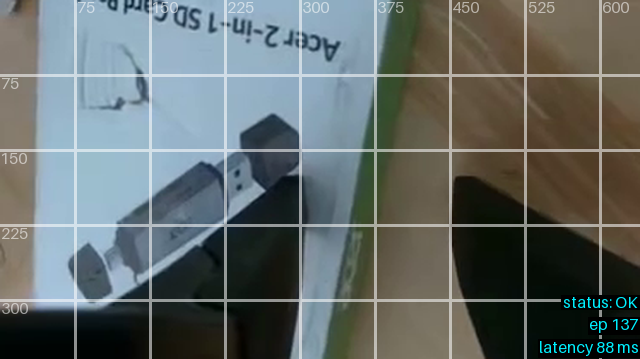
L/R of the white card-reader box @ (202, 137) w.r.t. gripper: Left.
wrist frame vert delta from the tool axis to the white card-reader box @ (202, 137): Up by 1.4 cm.
